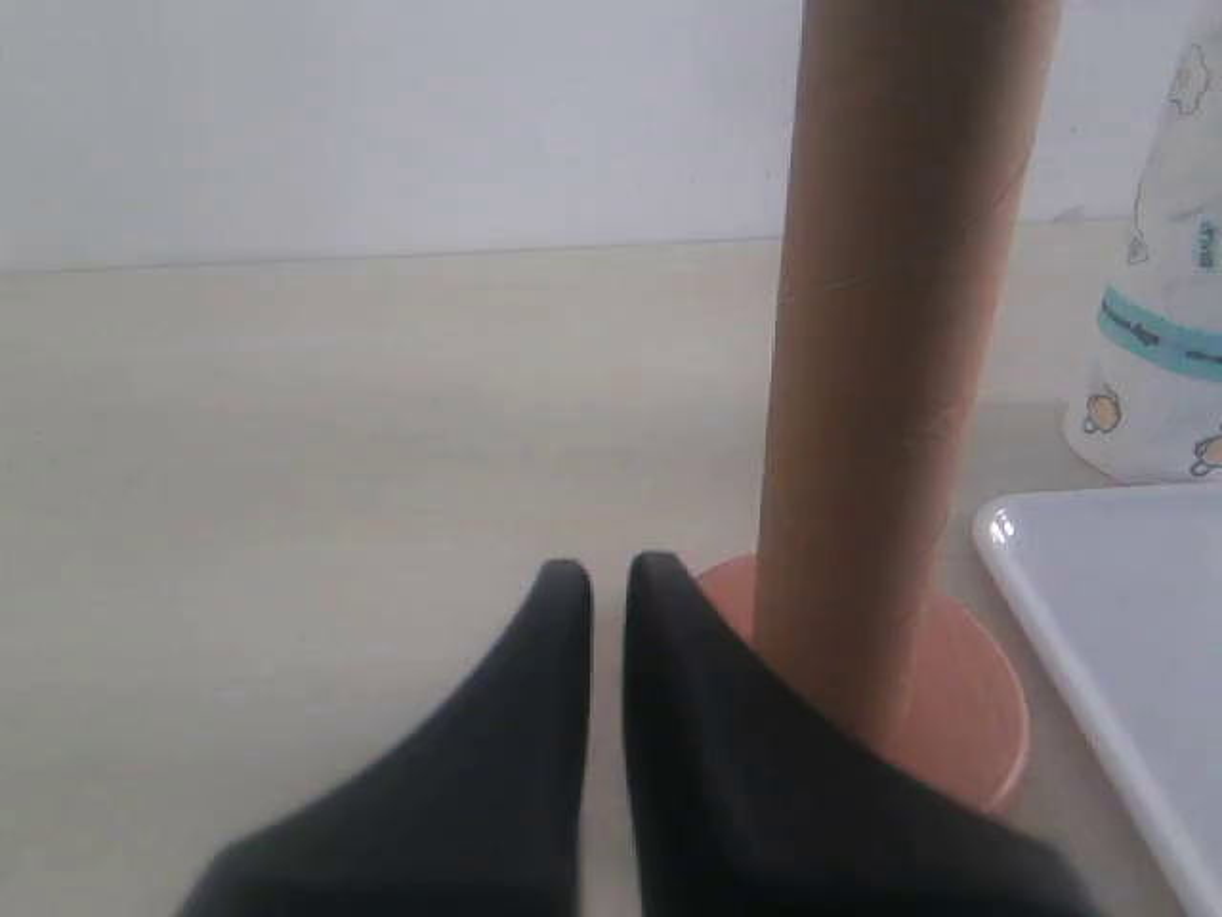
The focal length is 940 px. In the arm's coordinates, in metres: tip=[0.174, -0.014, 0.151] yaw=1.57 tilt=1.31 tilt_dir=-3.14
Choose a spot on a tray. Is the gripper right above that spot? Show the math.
Tray: pixel (1127, 652)
Going straight down, the gripper lands: below the image
Offset right in the image: about 0.186 m
Offset up in the image: about 0.153 m
Image right, in the arm's axes = (cos(yaw), sin(yaw)) = (cos(1.57), sin(1.57)) = (0.001, 1.000)
Image up, in the arm's axes = (-sin(yaw), cos(yaw)) = (-1.000, 0.001)
Move = offset right * image right + offset up * image up = 0.186 * (0.001, 1.000) + 0.153 * (-1.000, 0.001) = (-0.153, 0.186) m
Goal = tip + move = (0.174, -0.014) + (-0.153, 0.186) = (0.021, 0.172) m
Distance to move = sqrt((-0.153)^2 + 0.186^2) = 0.241 m
Lined up (within 0.02 m)? 0.241 >= 0.02, so no
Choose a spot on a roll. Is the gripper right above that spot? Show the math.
Roll: pixel (1165, 287)
Going straight down, the gripper lands: below the image
Offset right in the image: about 0.227 m
Offset up in the image: about 0.268 m
Image right, in the arm's axes = (cos(yaw), sin(yaw)) = (cos(1.57), sin(1.57)) = (0.001, 1.000)
Image up, in the arm's axes = (-sin(yaw), cos(yaw)) = (-1.000, 0.001)
Move = offset right * image right + offset up * image up = 0.227 * (0.001, 1.000) + 0.268 * (-1.000, 0.001) = (-0.268, 0.227) m
Goal = tip + move = (0.174, -0.014) + (-0.268, 0.227) = (-0.094, 0.213) m
Distance to move = sqrt((-0.268)^2 + 0.227^2) = 0.351 m
Lined up (within 0.02 m)? 0.351 >= 0.02, so no
